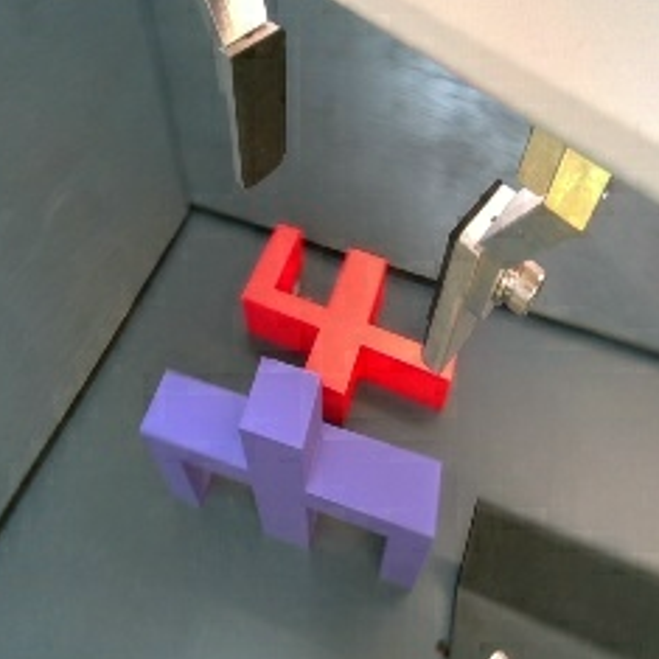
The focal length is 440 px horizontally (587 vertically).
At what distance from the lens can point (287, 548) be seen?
0.268m

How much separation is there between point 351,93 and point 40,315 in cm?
27.2

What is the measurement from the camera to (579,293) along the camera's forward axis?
0.342 metres

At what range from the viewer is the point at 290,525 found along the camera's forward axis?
0.820 feet

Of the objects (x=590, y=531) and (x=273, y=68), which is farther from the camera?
(x=590, y=531)

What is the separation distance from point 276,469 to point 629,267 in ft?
0.949

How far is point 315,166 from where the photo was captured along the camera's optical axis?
1.251 ft

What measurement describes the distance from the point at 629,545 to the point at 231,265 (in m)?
0.323

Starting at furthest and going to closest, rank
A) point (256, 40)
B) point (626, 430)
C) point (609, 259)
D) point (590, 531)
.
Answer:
point (609, 259)
point (626, 430)
point (590, 531)
point (256, 40)

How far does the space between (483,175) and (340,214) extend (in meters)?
0.117

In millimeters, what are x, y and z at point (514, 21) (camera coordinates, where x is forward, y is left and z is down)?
(61, -26, -32)

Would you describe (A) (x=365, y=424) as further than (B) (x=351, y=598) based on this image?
Yes

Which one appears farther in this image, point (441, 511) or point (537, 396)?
point (537, 396)

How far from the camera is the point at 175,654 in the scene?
238mm

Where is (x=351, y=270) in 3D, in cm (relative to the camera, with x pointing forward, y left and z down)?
(33.9, -1.7, -3.4)

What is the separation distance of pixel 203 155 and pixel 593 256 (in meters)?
0.334

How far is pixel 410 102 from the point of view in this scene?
0.358 meters

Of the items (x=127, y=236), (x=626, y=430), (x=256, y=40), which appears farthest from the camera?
(x=127, y=236)

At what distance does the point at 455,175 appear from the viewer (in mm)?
354

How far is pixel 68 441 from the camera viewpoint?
29.9 centimetres

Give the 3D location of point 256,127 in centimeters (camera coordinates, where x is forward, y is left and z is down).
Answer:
(16.4, 2.8, -5.7)

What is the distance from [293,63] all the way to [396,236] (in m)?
0.144

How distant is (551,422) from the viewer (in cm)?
31.1
